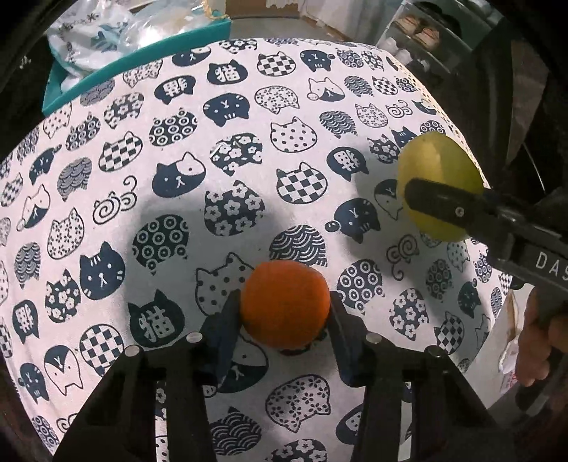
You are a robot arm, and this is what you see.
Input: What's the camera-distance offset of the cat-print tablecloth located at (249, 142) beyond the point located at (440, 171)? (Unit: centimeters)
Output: 6.4 centimetres.
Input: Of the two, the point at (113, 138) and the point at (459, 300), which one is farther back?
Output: The point at (459, 300).
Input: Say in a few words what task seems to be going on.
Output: Picking up the orange fruit
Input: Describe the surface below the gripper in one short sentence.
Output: It is a table covered with a white cloth printed with dark blue patterned cats.
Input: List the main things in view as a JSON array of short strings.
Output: ["orange round fruit", "yellow-green round object", "cat-print tablecloth", "black gripper", "second black gripper or arm", "teal-edged container with clear plastic", "person's hand", "shoes on a rack"]
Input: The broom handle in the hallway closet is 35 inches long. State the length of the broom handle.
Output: 35 inches
